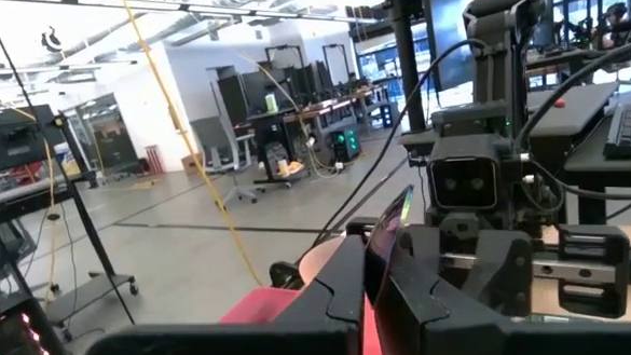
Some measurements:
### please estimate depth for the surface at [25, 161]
~2.21 metres

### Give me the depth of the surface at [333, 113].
~5.19 metres

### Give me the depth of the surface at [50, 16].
~4.59 metres

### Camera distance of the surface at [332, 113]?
~5.16 metres

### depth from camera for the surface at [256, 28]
~5.74 metres

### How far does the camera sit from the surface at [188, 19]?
~5.43 metres

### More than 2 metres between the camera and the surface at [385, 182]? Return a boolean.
True

